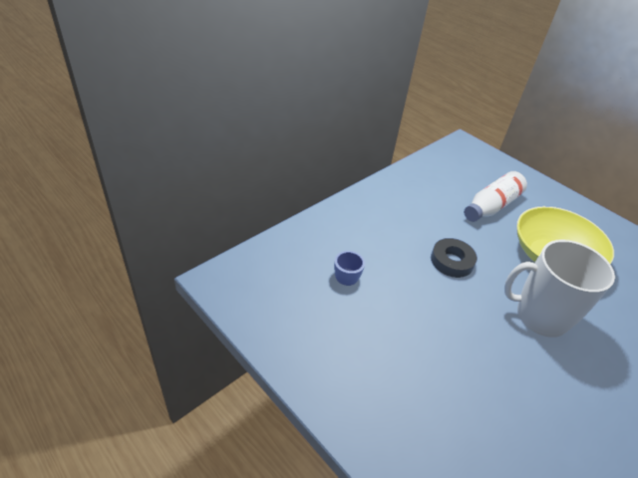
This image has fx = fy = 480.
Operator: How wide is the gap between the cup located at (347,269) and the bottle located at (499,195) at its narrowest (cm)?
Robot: 23.6 cm.
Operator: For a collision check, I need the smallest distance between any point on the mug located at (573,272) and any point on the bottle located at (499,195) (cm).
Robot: 15.2 cm.
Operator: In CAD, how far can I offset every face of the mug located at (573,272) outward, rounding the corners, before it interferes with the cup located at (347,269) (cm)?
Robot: 20.1 cm.
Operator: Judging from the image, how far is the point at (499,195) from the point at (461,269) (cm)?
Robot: 18.8 cm.
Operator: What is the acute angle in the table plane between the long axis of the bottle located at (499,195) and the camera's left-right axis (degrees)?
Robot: 42°.
